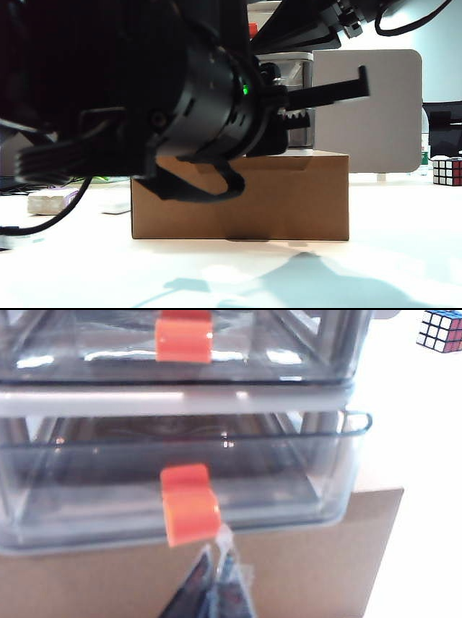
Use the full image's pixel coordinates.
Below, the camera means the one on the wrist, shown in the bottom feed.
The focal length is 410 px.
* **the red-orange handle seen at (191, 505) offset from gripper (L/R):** 1.6 centimetres left
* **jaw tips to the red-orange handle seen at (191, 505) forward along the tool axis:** 5.3 centimetres
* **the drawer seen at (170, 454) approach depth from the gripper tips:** 6.6 centimetres
